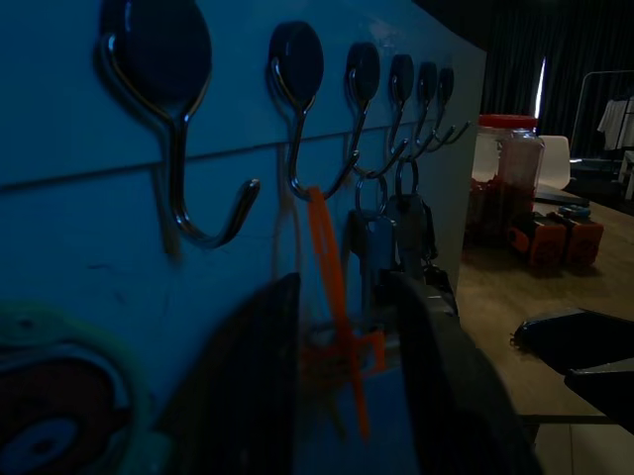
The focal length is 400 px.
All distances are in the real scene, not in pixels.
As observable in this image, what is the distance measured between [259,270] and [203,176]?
0.120 ft

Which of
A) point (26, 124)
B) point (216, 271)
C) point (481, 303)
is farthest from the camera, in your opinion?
point (481, 303)

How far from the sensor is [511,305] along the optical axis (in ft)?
1.903

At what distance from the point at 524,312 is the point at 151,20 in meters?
0.609

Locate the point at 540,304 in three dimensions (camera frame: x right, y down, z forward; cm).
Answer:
(33.1, 9.7, 58.2)

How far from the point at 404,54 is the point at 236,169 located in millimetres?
120

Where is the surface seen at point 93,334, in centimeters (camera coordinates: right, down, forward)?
(-4.6, 2.0, 8.1)

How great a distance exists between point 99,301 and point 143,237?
0.052ft

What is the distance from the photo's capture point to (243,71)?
9.1 cm

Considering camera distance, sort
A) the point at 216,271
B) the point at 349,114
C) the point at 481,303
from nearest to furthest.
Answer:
1. the point at 216,271
2. the point at 349,114
3. the point at 481,303

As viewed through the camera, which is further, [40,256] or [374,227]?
[374,227]

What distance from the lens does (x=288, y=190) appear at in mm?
119

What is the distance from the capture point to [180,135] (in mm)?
74

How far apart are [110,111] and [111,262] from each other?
0.095 feet

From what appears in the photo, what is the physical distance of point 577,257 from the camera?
69.5cm

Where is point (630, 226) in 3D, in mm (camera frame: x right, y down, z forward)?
(705, -29, 879)

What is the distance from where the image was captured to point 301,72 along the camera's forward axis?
10.2 centimetres

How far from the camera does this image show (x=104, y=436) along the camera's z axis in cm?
8.5

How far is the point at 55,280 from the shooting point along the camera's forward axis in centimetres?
7.4

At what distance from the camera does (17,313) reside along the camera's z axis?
7.2 cm

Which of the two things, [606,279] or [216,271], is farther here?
[606,279]

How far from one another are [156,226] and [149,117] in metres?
0.021

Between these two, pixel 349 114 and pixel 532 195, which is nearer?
pixel 349 114
